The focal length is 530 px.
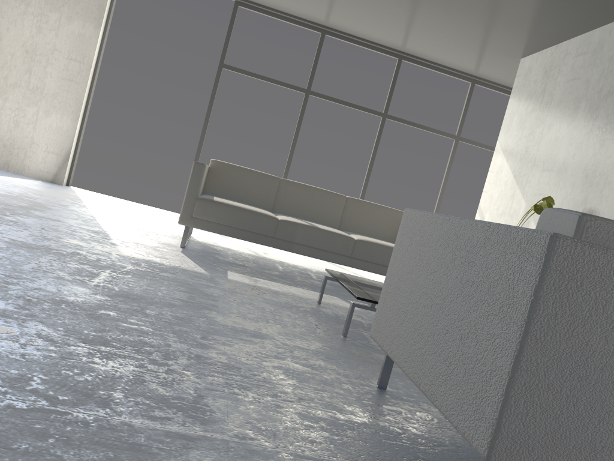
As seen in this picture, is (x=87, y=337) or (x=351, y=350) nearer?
(x=87, y=337)

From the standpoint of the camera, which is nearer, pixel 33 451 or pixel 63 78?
pixel 33 451

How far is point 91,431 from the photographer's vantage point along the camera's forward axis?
102 centimetres

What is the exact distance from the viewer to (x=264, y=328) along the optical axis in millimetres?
2110

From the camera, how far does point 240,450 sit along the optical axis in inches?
43.2

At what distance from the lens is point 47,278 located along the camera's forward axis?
198cm

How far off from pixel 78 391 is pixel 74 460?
28cm

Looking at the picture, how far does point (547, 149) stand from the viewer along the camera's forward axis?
4.58m

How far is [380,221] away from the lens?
174 inches

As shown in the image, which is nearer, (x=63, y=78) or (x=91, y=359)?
(x=91, y=359)

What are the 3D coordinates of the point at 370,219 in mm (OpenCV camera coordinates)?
(529, -87, 4402)

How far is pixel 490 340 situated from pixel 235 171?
3340 mm

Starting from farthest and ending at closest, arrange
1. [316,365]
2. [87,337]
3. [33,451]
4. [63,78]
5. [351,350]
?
[63,78]
[351,350]
[316,365]
[87,337]
[33,451]

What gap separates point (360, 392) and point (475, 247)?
679 millimetres

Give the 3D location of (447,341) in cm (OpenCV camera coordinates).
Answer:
(32, 25, 122)

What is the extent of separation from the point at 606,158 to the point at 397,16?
2.45 meters

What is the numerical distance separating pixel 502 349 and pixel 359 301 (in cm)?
240

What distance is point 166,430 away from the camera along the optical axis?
1.10 meters

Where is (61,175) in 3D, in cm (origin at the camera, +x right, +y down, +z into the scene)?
(-262, -59, 567)

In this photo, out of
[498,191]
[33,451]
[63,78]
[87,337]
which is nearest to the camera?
[33,451]

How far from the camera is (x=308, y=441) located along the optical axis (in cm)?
122

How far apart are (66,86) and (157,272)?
3.88m

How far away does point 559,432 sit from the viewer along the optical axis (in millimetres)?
985
